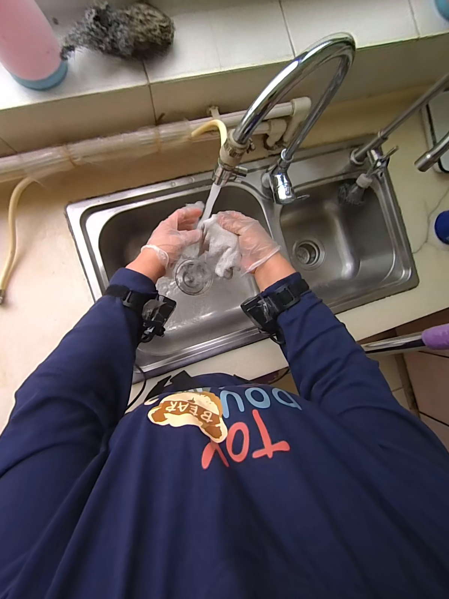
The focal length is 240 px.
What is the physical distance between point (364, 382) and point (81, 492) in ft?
1.067

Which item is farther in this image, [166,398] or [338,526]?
[166,398]

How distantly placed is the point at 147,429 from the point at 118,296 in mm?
191

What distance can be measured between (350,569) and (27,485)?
0.249 m

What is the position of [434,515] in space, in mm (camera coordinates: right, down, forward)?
(156, 160, 181)

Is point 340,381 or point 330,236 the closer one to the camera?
point 340,381

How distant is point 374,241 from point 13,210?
84.3 cm

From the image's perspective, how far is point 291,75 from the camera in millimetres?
232

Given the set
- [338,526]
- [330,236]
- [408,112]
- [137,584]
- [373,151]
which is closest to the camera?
[137,584]

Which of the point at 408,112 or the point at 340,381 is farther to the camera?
the point at 408,112

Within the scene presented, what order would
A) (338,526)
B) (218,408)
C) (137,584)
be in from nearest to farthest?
(137,584), (338,526), (218,408)

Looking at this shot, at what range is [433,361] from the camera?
4.102ft

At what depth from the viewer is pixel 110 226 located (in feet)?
1.773

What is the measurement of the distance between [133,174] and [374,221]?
628 millimetres

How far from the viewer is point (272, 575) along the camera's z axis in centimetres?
16.0

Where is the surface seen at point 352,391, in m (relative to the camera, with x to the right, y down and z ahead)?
(0.165, 0.118, 0.313)

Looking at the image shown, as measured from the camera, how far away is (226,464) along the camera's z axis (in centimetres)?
22.8

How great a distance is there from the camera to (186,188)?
1.853ft

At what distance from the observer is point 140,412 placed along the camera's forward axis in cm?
27.6

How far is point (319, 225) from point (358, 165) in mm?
186

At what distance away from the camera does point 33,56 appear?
12.43 inches

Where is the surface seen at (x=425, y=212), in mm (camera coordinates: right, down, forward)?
(528, -227, 640)

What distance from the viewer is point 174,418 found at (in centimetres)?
26.8
